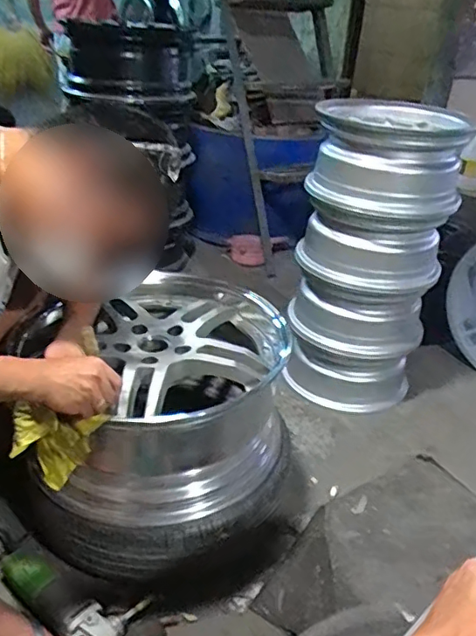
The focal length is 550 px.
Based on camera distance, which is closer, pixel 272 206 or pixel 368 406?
pixel 368 406

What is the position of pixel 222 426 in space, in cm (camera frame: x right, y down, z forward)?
(-2.5, 17.1, 86.9)

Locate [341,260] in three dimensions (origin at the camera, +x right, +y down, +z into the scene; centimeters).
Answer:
(25.8, -14.2, 138.0)

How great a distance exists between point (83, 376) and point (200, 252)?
1.715 m

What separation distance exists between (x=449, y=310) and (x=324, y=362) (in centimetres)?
48.4

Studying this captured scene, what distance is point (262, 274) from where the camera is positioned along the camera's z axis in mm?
2173

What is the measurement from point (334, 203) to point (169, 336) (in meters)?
0.541

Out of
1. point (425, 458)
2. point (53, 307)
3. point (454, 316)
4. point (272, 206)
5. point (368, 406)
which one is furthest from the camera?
point (272, 206)

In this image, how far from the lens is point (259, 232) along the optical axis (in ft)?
7.141

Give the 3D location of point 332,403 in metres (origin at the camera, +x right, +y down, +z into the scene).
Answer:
(0.245, 0.222, 1.442)

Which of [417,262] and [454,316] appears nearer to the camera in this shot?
[417,262]

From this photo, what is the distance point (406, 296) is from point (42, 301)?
856 millimetres

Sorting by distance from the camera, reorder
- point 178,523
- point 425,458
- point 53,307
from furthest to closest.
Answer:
1. point 425,458
2. point 53,307
3. point 178,523

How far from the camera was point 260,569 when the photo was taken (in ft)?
3.231

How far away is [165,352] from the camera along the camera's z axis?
0.990 m

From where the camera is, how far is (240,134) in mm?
2248

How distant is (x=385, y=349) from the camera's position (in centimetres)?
143.1

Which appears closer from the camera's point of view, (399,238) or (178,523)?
(178,523)

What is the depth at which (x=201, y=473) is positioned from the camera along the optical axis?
0.914 meters

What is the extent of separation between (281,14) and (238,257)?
96.2 cm

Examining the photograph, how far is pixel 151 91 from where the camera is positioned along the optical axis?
2.023 metres

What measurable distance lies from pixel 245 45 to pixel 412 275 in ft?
4.293

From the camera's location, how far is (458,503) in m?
1.196
